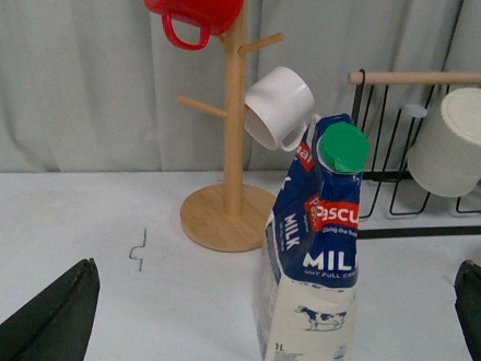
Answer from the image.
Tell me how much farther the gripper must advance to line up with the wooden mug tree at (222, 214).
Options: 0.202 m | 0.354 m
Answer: 0.354 m
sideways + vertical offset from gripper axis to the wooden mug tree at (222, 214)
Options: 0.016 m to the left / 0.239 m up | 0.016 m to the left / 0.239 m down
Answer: 0.016 m to the left / 0.239 m down
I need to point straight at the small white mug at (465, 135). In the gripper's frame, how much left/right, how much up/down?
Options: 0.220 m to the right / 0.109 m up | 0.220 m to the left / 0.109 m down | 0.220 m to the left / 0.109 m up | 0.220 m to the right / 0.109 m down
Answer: 0.220 m to the right / 0.109 m down
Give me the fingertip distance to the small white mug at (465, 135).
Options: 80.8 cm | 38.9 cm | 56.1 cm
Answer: 38.9 cm
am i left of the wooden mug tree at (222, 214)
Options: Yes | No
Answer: No
